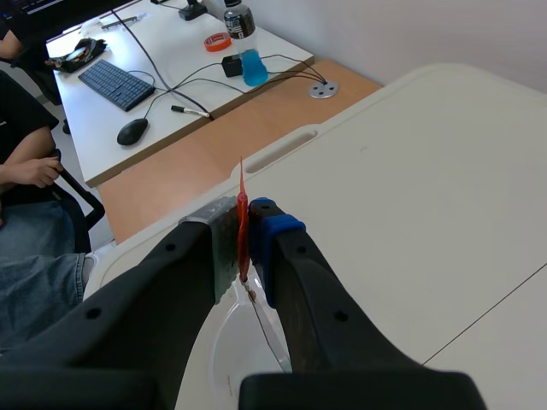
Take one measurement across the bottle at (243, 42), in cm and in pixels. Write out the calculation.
Actual size ~ 5.8 cm
Opposite edges: (235, 45), (256, 38)
Size in the image = sqrt((256 - 235)**2 + (45 - 38)**2) = 22 px
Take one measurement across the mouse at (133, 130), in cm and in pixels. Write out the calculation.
Actual size ~ 9.8 cm
Opposite edges: (120, 144), (145, 119)
Size in the image = sqrt((145 - 120)**2 + (144 - 119)**2) = 35 px
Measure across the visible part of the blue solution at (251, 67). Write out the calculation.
Actual size ~ 6.0 cm
Opposite edges: (243, 70), (263, 64)
Size in the image = sqrt((263 - 243)**2 + (70 - 64)**2) = 21 px
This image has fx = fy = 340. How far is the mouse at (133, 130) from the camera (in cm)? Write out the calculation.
Distance from the camera = focal length * actual size / size in the image = 340 * 9.8 / 35 = 95.2 cm
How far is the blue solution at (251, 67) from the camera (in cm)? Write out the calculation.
Distance from the camera = focal length * actual size / size in the image = 340 * 6.0 / 21 = 97.1 cm
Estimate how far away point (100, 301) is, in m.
0.07
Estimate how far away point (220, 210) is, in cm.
11.3
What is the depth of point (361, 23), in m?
0.77
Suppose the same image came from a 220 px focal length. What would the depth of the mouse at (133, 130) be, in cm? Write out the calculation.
Distance from the camera = focal length * actual size / size in the image = 220 * 9.8 / 35 = 61.6 cm
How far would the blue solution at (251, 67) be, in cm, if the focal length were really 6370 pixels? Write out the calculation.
Distance from the camera = focal length * actual size / size in the image = 6370 * 6.0 / 21 = 1820.0 cm
